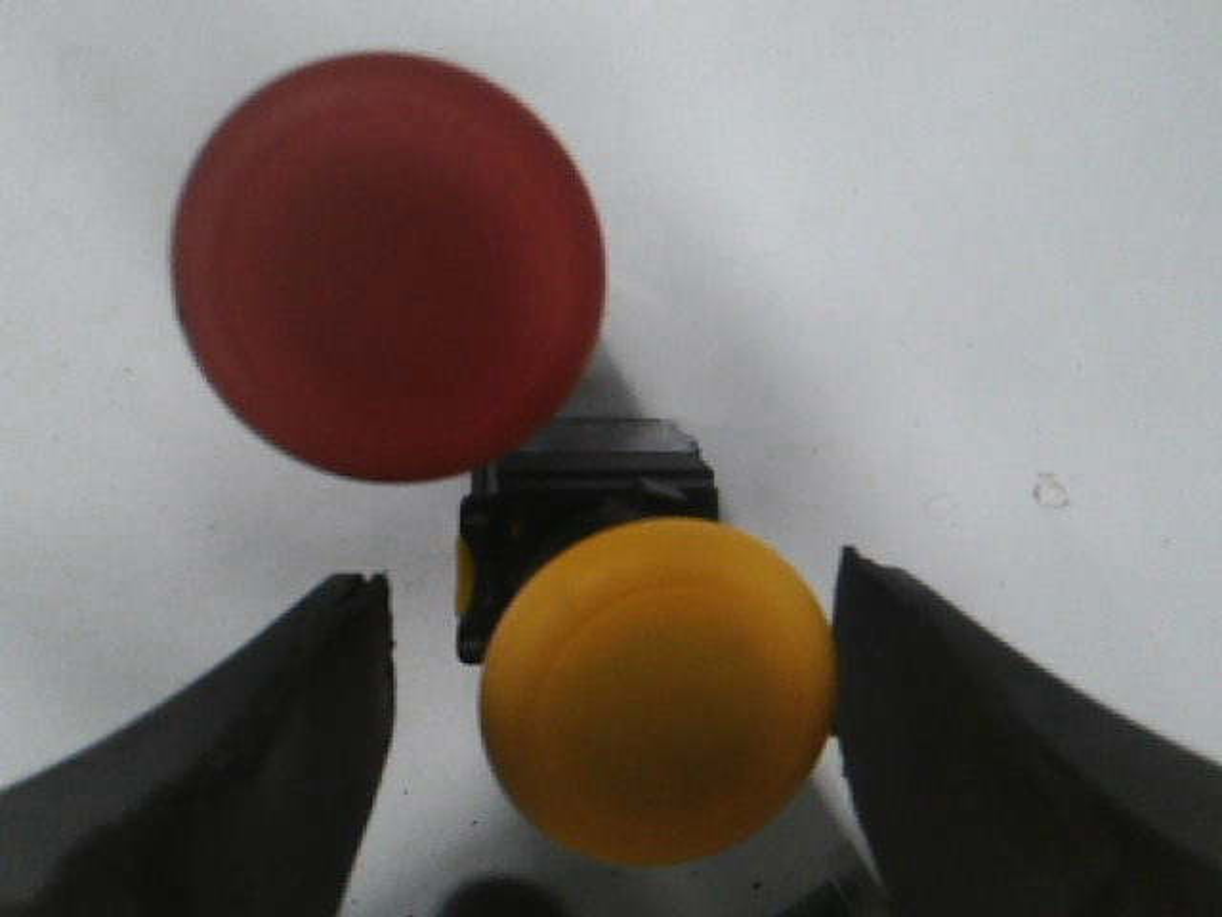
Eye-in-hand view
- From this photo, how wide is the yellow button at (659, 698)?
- 3.7cm
